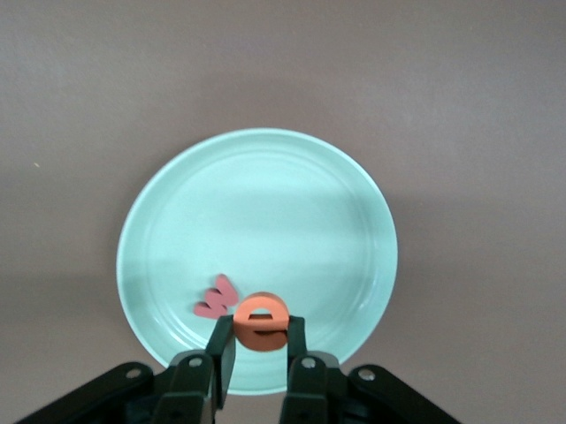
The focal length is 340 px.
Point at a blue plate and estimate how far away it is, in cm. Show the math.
Position in the image: (268, 208)
Edges: (118, 248), (396, 244)
Size in the image = sqrt((396 - 118)^2 + (248 - 244)^2) = 278 px
Physical size: about 19.3 cm
Distance = focal length * physical size / size in the image = 340 * 19.3 / 278 = 23.6 cm
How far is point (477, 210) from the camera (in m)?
0.29
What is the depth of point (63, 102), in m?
0.22
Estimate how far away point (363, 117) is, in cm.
25.8
